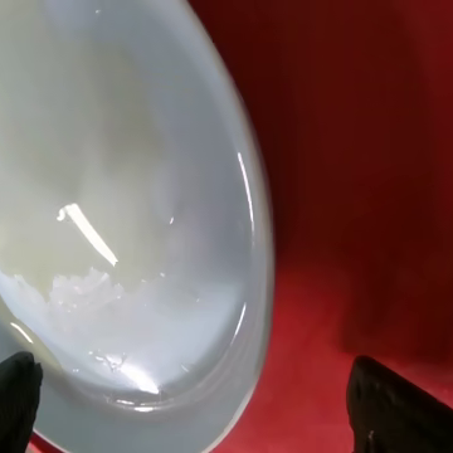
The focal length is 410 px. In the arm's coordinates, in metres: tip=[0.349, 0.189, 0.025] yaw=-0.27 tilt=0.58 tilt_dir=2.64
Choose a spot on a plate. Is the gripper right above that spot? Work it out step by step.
Plate: pixel (82, 189)
Spot straight below the gripper: (236, 329)
Offset right in the picture ≈ -0.054 m
Offset up in the picture ≈ 0.034 m
Picture right, in the arm's axes = (cos(yaw), sin(yaw)) = (cos(-0.27), sin(-0.27)) = (0.964, -0.267)
Picture up, in the arm's axes = (-sin(yaw), cos(yaw)) = (0.267, 0.964)
Move = offset right * picture right + offset up * picture up = -0.054 * (0.964, -0.267) + 0.034 * (0.267, 0.964) = (-0.043, 0.047) m
Target = tip + move = (0.349, 0.189) + (-0.043, 0.047) = (0.306, 0.236) m
Distance to move = sqrt((-0.043)^2 + 0.047^2) = 0.064 m
Lined up (within 0.02 m)? 0.064 >= 0.02, so no
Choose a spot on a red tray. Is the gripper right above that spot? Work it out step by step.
Red tray: pixel (422, 164)
Spot straight below the gripper: (236, 329)
Offset right in the picture ≈ 0.038 m
Offset up in the picture ≈ 0.049 m
Picture right, in the arm's axes = (cos(yaw), sin(yaw)) = (cos(-0.27), sin(-0.27)) = (0.964, -0.267)
Picture up, in the arm's axes = (-sin(yaw), cos(yaw)) = (0.267, 0.964)
Move = offset right * picture right + offset up * picture up = 0.038 * (0.964, -0.267) + 0.049 * (0.267, 0.964) = (0.050, 0.037) m
Target = tip + move = (0.349, 0.189) + (0.050, 0.037) = (0.399, 0.226) m
Distance to move = sqrt(0.050^2 + 0.037^2) = 0.062 m
Lined up (within 0.02 m)? 0.062 >= 0.02, so no
